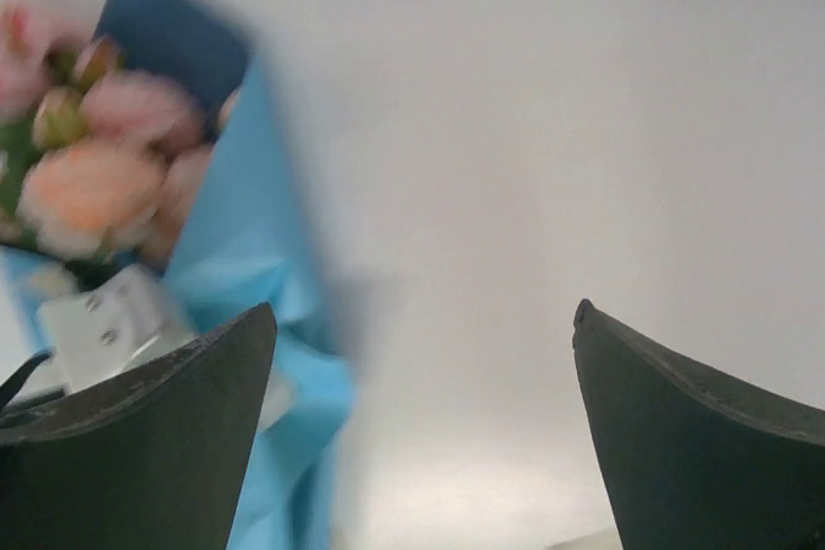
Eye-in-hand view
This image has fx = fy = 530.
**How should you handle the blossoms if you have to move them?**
Gently, without crushing the petals

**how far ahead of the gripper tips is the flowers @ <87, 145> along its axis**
0.166 meters

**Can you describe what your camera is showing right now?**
Two dark gripper fingers reach over a plain pale surface, with pink and peach flowers, blue sheet-like material and a white object on the left.

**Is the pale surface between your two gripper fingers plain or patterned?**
Plain, with no clear pattern

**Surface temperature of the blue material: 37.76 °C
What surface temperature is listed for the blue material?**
37.76 °C

